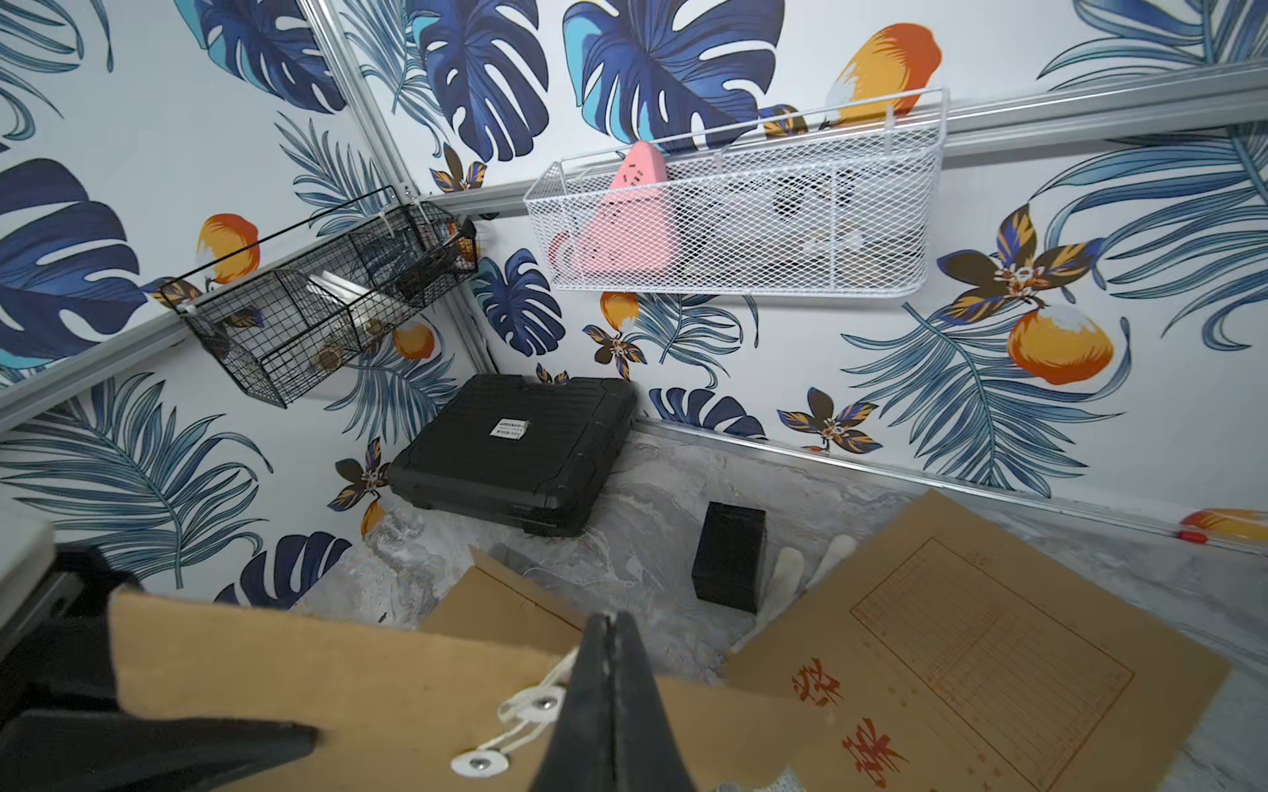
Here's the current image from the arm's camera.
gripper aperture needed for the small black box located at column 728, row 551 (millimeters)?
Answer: 72 mm
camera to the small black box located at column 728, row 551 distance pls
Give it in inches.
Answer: 20.2 in
